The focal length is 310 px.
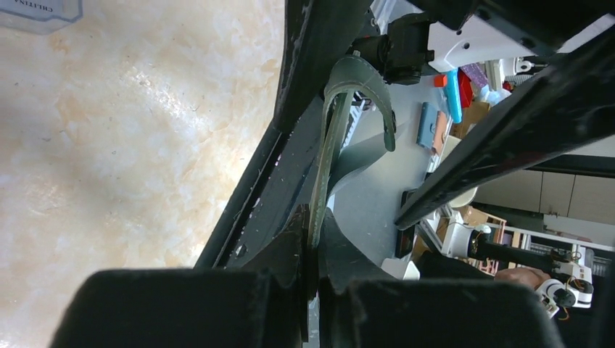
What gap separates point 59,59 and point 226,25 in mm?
162

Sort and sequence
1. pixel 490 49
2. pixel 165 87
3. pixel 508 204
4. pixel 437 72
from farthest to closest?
1. pixel 508 204
2. pixel 437 72
3. pixel 490 49
4. pixel 165 87

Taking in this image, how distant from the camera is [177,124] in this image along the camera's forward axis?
310mm

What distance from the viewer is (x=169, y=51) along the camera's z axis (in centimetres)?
29.4

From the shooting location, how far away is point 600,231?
3444mm

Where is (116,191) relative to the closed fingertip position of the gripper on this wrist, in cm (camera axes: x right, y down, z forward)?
(-17.3, -0.4, 12.5)

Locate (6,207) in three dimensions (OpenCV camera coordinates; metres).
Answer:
(-0.217, 0.024, 0.221)

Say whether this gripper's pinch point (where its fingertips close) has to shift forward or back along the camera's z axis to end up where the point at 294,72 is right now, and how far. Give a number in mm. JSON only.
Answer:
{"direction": "back", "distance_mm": 32}

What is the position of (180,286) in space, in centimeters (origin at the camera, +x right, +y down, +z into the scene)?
(-1.4, 1.2, 3.3)

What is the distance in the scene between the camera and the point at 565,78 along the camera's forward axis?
0.074 meters

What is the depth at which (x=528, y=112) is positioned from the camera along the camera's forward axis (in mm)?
82

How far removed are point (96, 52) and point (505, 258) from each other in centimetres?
100.4

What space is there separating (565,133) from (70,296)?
33.9cm

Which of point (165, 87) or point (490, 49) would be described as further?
point (490, 49)

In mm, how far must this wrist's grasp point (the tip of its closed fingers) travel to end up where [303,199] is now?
322

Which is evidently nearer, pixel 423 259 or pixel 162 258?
pixel 162 258

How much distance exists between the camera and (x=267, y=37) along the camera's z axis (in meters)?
0.383

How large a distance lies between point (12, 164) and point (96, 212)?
6.6cm

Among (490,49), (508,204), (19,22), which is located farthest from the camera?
(508,204)

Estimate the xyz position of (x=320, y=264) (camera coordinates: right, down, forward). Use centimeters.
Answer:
(0.2, 2.4, 8.2)

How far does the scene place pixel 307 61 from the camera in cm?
11.7

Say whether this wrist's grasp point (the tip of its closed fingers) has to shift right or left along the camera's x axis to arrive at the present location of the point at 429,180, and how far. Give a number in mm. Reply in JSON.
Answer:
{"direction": "right", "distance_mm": 47}

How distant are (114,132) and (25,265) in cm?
11.9

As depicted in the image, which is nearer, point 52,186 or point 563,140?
point 563,140

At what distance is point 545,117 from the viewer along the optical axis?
0.079 meters

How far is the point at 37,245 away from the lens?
0.776 feet
